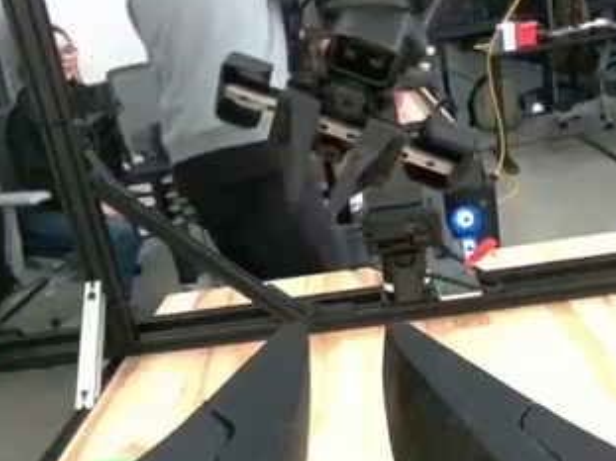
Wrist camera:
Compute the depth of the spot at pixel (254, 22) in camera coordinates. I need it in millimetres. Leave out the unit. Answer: 1072
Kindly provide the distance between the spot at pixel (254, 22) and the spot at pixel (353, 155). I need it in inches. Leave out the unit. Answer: 28.1
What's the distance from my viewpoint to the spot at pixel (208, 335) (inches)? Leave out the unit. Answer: 31.1
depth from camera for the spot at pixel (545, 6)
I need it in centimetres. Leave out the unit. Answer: 378.0
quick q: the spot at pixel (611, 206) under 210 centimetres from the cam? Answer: Nope
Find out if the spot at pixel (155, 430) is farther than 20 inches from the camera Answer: Yep
